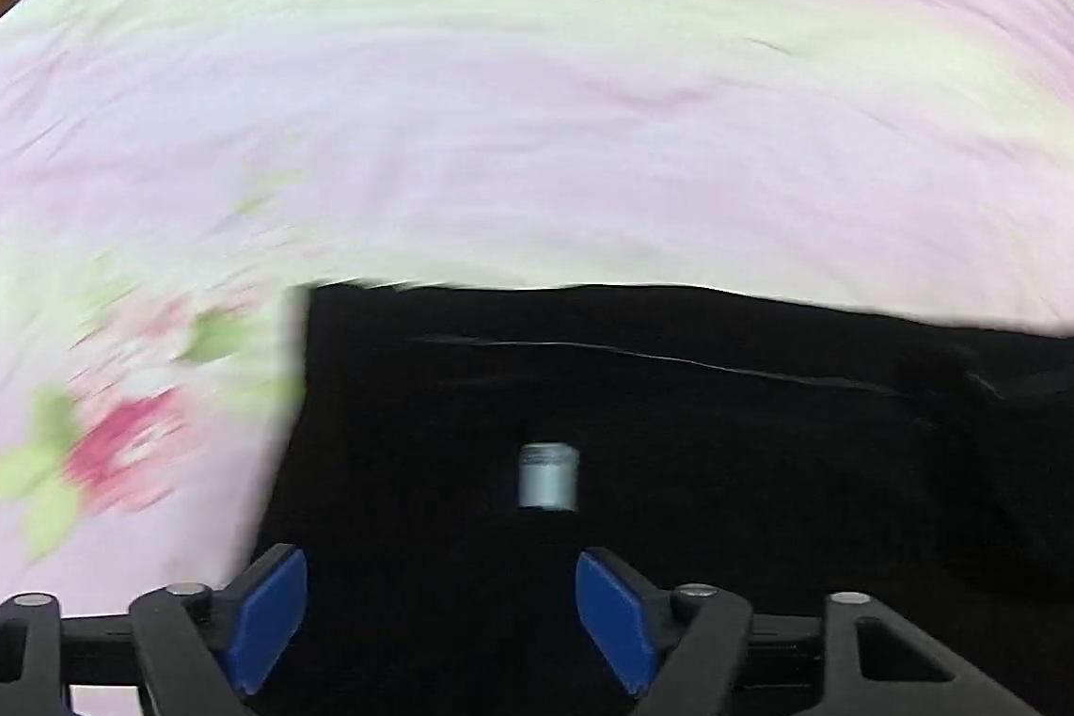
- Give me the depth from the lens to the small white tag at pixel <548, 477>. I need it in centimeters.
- Close to 31 centimeters.
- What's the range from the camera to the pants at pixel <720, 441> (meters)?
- Close to 0.32 meters.
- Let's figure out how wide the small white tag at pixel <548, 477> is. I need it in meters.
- Just about 0.03 meters.
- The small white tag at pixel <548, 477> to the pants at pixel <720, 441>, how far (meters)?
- Around 0.09 meters, point to point.
